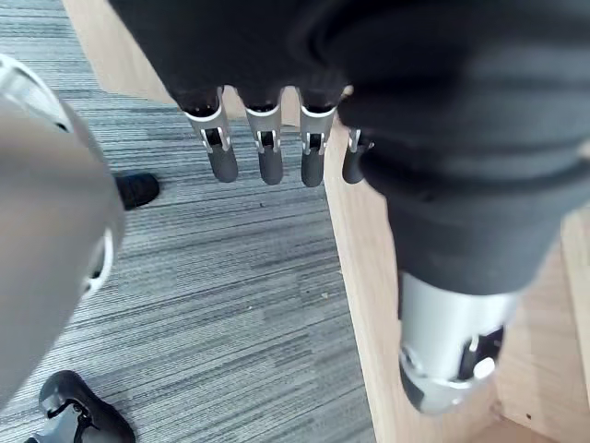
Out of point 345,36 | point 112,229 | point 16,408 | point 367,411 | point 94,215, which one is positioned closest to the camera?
point 345,36

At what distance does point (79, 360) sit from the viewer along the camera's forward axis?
468 mm

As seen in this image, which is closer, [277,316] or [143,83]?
[143,83]

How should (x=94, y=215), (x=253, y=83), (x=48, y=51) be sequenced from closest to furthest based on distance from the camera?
(x=253, y=83)
(x=94, y=215)
(x=48, y=51)

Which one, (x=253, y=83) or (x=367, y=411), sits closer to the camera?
(x=253, y=83)

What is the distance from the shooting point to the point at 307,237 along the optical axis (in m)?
0.65

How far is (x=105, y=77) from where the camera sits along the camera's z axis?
435 mm

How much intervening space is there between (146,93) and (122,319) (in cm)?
39.6

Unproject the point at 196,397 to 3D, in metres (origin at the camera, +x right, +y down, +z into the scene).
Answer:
(-0.203, 0.316, 0.532)

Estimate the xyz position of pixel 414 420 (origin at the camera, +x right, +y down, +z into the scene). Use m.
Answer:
(0.250, 0.432, 0.640)

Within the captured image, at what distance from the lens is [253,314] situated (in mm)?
587

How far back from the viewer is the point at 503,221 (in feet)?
0.13

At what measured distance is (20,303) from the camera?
0.12 m

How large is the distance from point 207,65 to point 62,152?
13.1cm

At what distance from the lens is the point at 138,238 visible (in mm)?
520

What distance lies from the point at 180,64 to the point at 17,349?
0.486 feet

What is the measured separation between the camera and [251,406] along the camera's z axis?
0.57 metres

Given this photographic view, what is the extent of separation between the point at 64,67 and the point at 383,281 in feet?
2.47

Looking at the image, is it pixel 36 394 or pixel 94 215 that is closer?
pixel 94 215

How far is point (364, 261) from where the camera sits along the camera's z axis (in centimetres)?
63.5

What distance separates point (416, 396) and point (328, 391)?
660 millimetres

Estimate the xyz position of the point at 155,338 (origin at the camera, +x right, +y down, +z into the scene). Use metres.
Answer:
(-0.273, 0.198, 0.514)

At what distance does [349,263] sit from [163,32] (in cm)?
61.8
